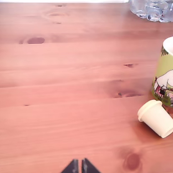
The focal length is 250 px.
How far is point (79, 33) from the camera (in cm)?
54.4
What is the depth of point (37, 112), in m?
0.344
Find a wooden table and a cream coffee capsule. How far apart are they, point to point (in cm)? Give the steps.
Wooden table: at (29, 87), depth ≈ 38.6 cm
Cream coffee capsule: at (156, 118), depth ≈ 31.9 cm
Difference in the image plane ≈ 17.8 cm
Depth difference = 38.6 - 31.9 = 6.7 cm
Straight-line distance = √(difference in the image plane² + depth difference²) = √(17.8² + 6.7²) = 19.0 cm
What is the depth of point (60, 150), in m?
0.298
